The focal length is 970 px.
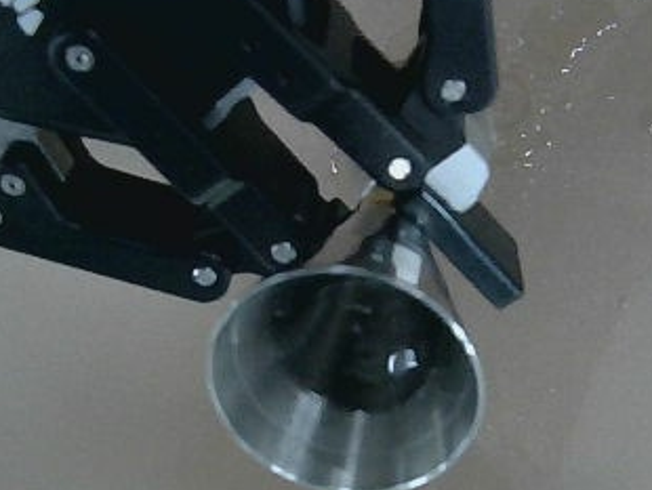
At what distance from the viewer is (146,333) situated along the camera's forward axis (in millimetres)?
488

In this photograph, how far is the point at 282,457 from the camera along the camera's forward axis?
177 millimetres

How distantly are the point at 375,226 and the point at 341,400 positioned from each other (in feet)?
0.119

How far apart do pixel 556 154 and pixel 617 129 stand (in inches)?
1.04

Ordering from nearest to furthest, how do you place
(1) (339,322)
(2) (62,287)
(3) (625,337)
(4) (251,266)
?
(1) (339,322) < (4) (251,266) < (3) (625,337) < (2) (62,287)

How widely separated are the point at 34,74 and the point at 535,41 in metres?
0.270

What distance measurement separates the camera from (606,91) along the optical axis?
0.413 meters

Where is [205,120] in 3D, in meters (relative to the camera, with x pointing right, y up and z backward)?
(-0.024, 0.024, -0.195)

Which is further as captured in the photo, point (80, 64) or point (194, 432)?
point (194, 432)

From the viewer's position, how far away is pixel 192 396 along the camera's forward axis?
492mm

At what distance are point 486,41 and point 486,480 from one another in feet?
1.089

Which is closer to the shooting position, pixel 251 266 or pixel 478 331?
pixel 251 266

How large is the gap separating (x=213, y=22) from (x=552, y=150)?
271 mm

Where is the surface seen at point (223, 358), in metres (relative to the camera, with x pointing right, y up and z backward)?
(-0.018, -0.020, -0.168)

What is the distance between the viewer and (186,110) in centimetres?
19.2

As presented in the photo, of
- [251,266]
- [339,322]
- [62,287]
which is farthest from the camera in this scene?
[62,287]

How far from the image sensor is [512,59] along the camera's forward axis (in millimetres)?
417

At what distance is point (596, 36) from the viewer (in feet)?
1.340

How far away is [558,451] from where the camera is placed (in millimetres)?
459

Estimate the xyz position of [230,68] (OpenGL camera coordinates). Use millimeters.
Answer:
(-18, 33, -188)

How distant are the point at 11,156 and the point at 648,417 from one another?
1.105 ft

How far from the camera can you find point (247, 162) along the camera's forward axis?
7.99 inches

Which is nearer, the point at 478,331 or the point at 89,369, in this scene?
the point at 478,331
